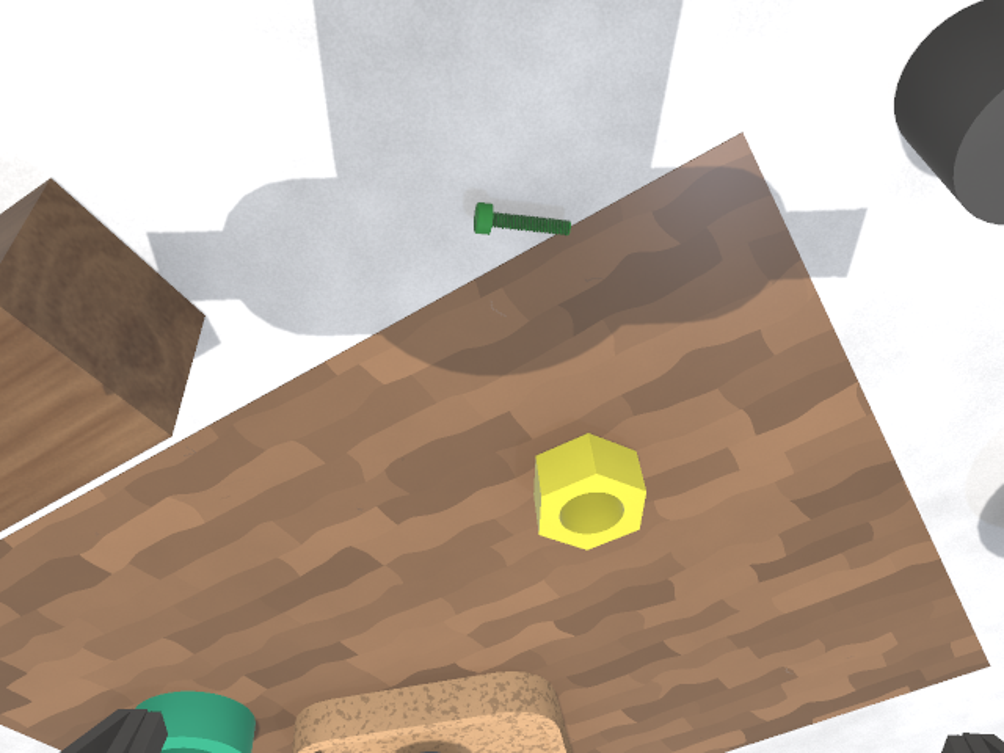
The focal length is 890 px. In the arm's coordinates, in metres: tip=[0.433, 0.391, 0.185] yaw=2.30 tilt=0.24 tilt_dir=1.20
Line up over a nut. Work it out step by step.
Nut: pixel (584, 474)
Where the gripper would land: (479, 148)
Gap right in the picture ≈ 0.028 m
Gap up in the picture ≈ -0.100 m
Picture right, in the arm's axes = (cos(yaw), sin(yaw)) = (cos(2.30), sin(2.30)) = (-0.666, 0.746)
Picture up, in the arm's axes = (-sin(yaw), cos(yaw)) = (-0.746, -0.666)
Move = gap right · picture right + gap up · picture up = 0.028 · (-0.666, 0.746) + (-0.100) · (-0.746, -0.666) = (0.056, 0.087) m
Target = tip + move = (0.433, 0.391) + (0.056, 0.087) = (0.489, 0.478) m
Distance to move = √(0.056² + 0.087²) = 0.103 m
Lined up before moving (within 0.02 m)? 0.103 ≥ 0.02, so no
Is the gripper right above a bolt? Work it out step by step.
Bolt: pixel (516, 221)
Where the gripper would land: (479, 148)
Gap right in the picture ≈ 0.009 m
Gap up in the picture ≈ -0.017 m
Picture right, in the arm's axes = (cos(yaw), sin(yaw)) = (cos(2.30), sin(2.30)) = (-0.666, 0.746)
Picture up, in the arm's axes = (-sin(yaw), cos(yaw)) = (-0.746, -0.666)
Move = gap right · picture right + gap up · picture up = 0.009 · (-0.666, 0.746) + (-0.017) · (-0.746, -0.666) = (0.007, 0.018) m
Target = tip + move = (0.433, 0.391) + (0.007, 0.018) = (0.440, 0.409) m
Distance to move = √(0.007² + 0.018²) = 0.019 m
Lined up (within 0.02 m)? 0.019 < 0.02, so yes
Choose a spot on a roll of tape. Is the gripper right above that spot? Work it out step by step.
Roll of tape: pixel (203, 722)
Where the gripper would land: (479, 148)
Gap right in the picture ≈ -0.119 m
Gap up in the picture ≈ -0.235 m
Picture right, in the arm's axes = (cos(yaw), sin(yaw)) = (cos(2.30), sin(2.30)) = (-0.666, 0.746)
Picture up, in the arm's axes = (-sin(yaw), cos(yaw)) = (-0.746, -0.666)
Move = gap right · picture right + gap up · picture up = -0.119 · (-0.666, 0.746) + (-0.235) · (-0.746, -0.666) = (0.255, 0.068) m
Target = tip + move = (0.433, 0.391) + (0.255, 0.068) = (0.688, 0.459) m
Distance to move = √(0.255² + 0.068²) = 0.264 m
Lined up (within 0.02 m)? 0.264 ≥ 0.02, so no
